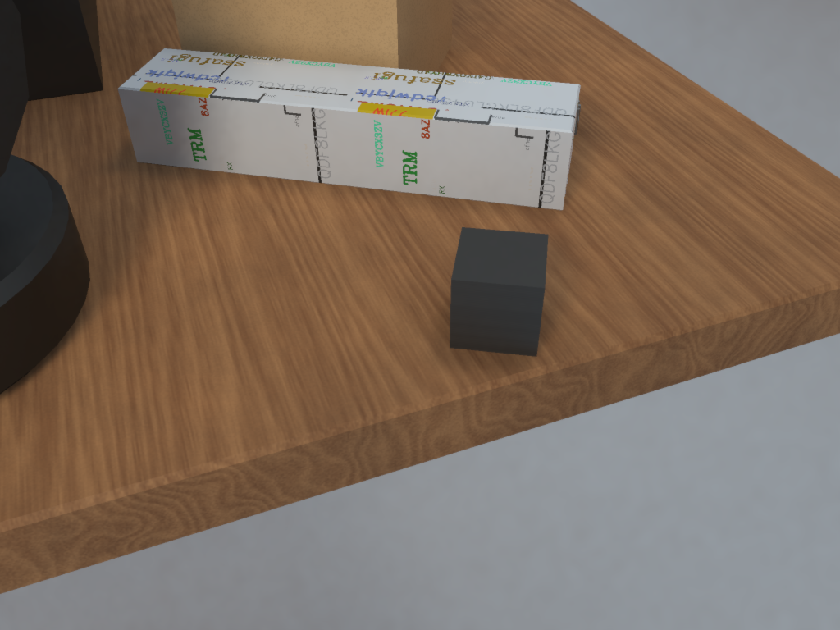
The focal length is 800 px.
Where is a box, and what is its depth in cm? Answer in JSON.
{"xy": [355, 125], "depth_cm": 32.9}
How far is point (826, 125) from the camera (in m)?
2.36
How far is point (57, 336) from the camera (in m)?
0.27
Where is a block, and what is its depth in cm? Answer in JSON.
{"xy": [498, 291], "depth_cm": 25.2}
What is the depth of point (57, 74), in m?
0.41
